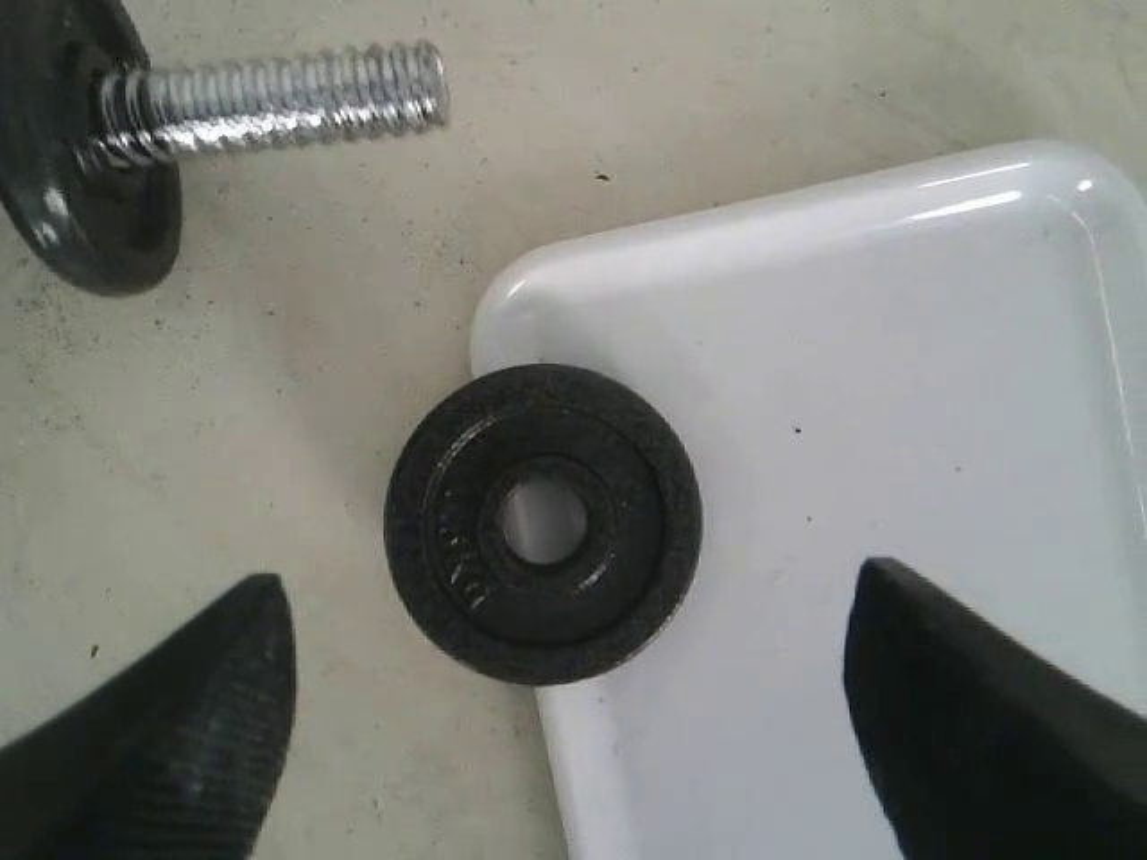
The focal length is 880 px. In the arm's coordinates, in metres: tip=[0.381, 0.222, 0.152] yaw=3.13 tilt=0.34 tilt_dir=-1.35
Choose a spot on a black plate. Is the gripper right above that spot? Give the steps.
Black plate: at (542, 524)
Going straight down, the gripper lands at: (597, 493)
Error right in the image ~ -0.016 m
Error up in the image ~ -0.010 m
Image right, in the arm's axes = (cos(yaw), sin(yaw)) = (cos(3.13), sin(3.13)) = (-1.000, 0.012)
Image up, in the arm's axes = (-sin(yaw), cos(yaw)) = (-0.012, -1.000)
Move = error right * image right + error up * image up = -0.016 * (-1.000, 0.012) + (-0.010) * (-0.012, -1.000) = (0.016, 0.010) m
Goal = tip + move = (0.381, 0.222) + (0.016, 0.010) = (0.397, 0.232) m
Distance to move = sqrt(0.016**2 + 0.010**2) = 0.019 m
Lined up (within 0.02 m)? 0.019 < 0.02, so yes
